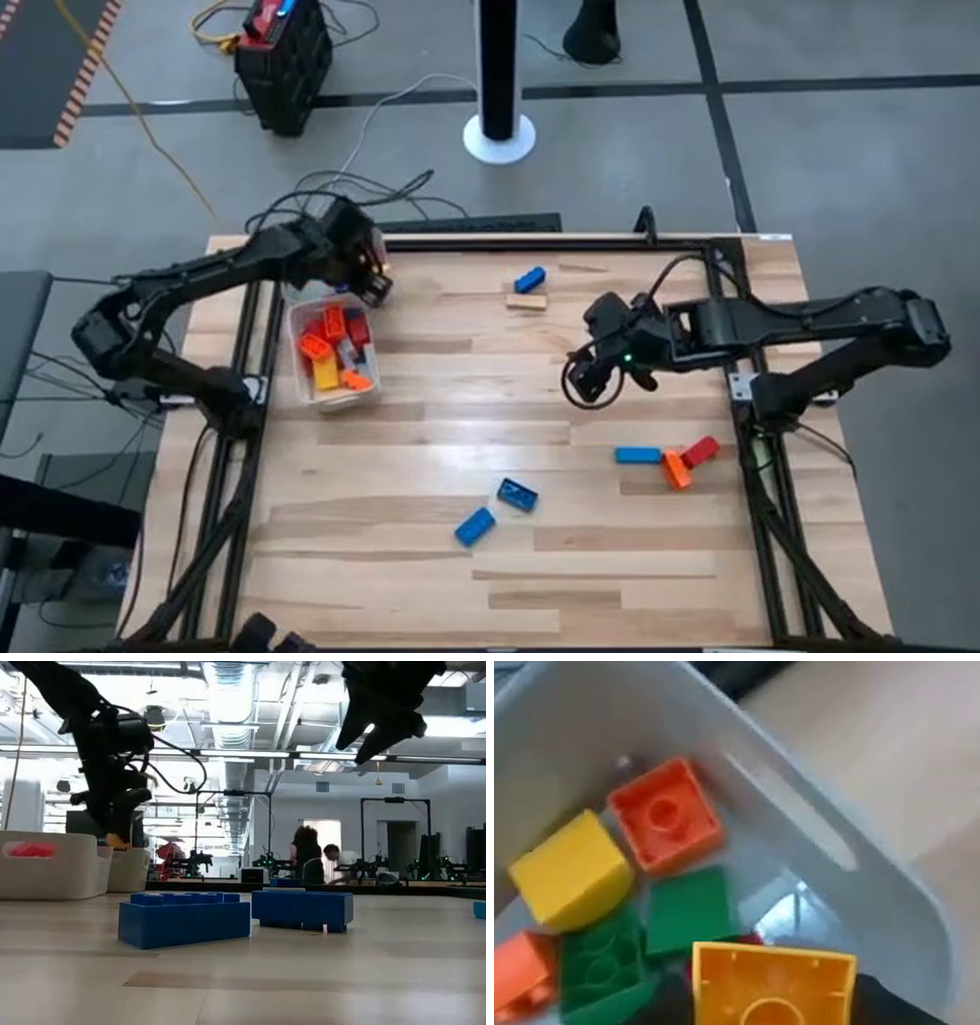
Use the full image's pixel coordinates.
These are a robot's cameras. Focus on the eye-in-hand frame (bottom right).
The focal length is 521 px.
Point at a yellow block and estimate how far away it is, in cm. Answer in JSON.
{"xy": [572, 868], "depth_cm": 18.7}
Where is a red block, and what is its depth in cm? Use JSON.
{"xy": [666, 815], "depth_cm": 19.0}
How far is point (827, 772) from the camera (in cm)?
21.0
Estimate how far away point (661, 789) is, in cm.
18.9
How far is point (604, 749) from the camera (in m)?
0.176
